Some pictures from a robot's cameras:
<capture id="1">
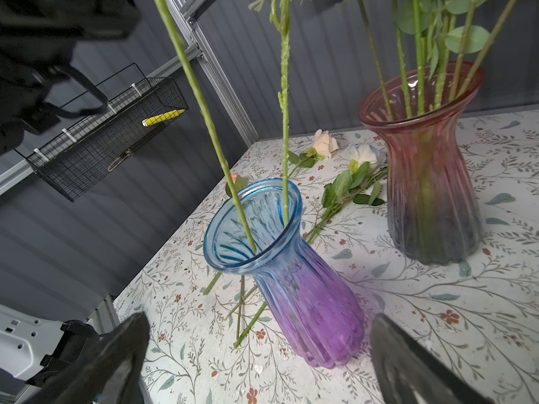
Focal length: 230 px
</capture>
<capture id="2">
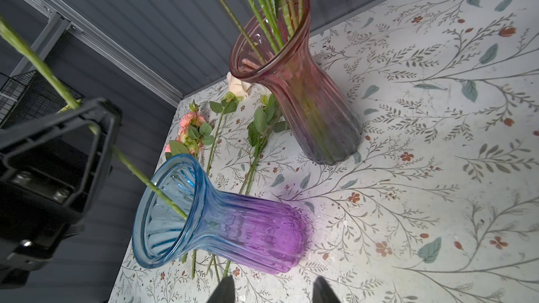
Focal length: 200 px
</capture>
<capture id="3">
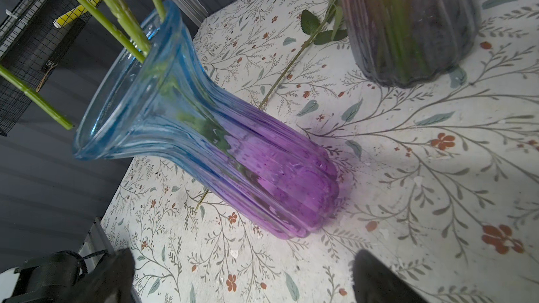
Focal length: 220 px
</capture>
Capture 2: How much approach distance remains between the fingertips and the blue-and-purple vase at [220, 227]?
Roughly 10.1 cm ahead of the tips.
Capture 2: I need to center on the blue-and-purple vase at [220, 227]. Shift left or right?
That's left.
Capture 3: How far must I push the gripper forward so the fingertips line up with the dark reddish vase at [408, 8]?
It's 13.5 cm.
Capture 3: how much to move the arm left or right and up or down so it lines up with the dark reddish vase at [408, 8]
Slide 13.3 cm to the right and 9.1 cm up.
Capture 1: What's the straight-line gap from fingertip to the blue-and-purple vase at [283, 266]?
10.2 cm, roughly.
